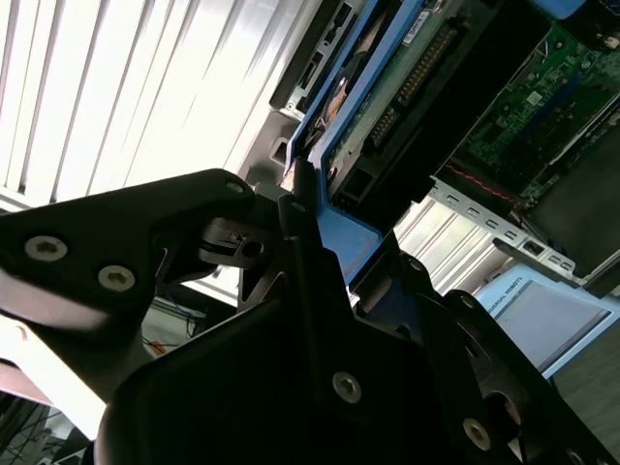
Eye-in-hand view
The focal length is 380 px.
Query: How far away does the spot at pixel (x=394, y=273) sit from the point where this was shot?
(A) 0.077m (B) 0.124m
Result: (B)
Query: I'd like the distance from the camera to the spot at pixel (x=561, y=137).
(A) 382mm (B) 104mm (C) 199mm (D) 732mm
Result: (A)
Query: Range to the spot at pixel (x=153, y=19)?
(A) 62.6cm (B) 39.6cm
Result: (B)
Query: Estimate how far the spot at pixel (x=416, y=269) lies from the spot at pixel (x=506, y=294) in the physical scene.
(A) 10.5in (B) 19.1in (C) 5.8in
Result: (B)
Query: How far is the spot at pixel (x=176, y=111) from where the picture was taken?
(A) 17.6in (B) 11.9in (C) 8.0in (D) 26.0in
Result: (A)
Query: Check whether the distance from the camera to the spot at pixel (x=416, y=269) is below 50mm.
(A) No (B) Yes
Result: (A)
